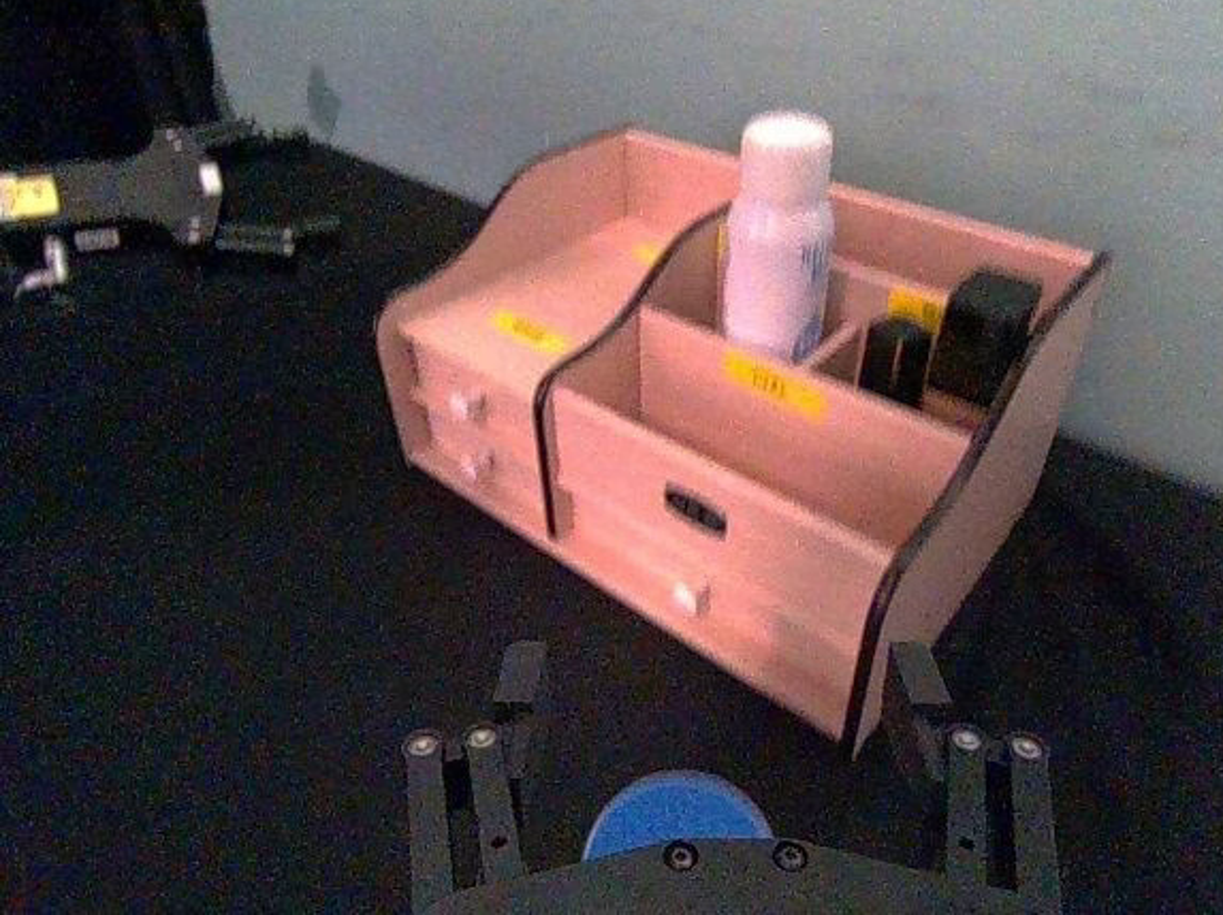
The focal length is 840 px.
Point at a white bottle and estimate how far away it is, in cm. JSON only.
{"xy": [782, 231], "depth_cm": 32.8}
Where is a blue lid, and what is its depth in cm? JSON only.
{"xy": [677, 813], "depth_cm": 24.4}
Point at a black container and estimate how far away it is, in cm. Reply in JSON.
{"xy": [991, 333], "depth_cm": 29.9}
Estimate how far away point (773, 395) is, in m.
0.350
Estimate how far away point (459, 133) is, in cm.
73.5
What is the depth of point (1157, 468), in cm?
46.8
